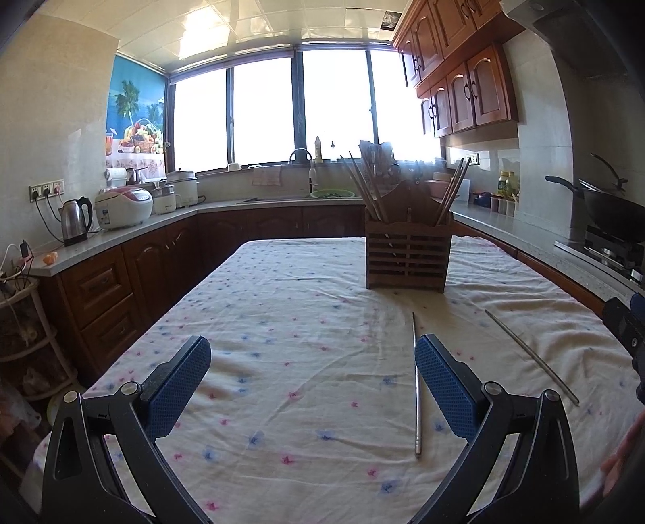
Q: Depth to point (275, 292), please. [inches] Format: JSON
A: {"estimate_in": 16.5}
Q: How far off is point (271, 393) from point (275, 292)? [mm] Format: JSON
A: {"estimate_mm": 224}
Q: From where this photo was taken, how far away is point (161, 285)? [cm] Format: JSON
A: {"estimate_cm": 114.1}
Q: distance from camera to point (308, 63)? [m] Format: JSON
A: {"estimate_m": 1.736}
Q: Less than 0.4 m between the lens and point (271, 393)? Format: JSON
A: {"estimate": true}
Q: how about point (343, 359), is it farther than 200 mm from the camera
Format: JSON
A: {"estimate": true}
